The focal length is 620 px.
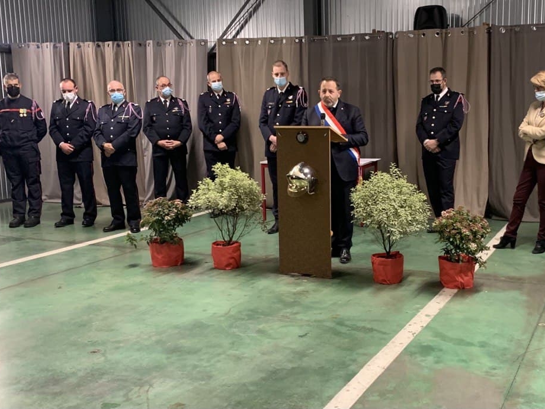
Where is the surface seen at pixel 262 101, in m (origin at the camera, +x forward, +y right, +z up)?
(7.18, -0.12, 1.18)

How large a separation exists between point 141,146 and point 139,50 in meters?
1.27

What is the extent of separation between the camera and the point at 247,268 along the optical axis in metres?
5.11

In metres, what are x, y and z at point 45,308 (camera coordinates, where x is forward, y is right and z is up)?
(4.25, -1.51, -0.69)

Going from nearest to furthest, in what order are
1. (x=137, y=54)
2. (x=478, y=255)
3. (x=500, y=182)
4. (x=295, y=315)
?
1. (x=295, y=315)
2. (x=478, y=255)
3. (x=500, y=182)
4. (x=137, y=54)

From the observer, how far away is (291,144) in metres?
4.66

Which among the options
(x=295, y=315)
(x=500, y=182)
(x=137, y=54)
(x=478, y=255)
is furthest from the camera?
(x=137, y=54)

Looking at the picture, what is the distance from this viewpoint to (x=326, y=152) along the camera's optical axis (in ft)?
14.9

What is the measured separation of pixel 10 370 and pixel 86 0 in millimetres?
7748

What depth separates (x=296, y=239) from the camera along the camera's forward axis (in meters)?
4.75

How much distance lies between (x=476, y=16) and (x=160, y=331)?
218 inches

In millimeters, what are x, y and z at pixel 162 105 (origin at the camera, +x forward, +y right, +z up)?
(7301, -1269, 1149)

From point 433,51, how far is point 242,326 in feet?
14.6

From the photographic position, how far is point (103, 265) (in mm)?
5385

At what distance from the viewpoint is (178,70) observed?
8.18 meters

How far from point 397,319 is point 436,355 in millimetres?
582

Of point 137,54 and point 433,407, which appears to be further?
point 137,54

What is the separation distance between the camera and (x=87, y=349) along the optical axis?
348cm

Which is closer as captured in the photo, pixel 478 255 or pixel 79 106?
pixel 478 255

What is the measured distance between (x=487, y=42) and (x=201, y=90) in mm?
3563

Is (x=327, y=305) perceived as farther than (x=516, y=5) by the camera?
No

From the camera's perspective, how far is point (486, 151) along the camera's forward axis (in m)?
6.79

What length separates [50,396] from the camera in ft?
9.59
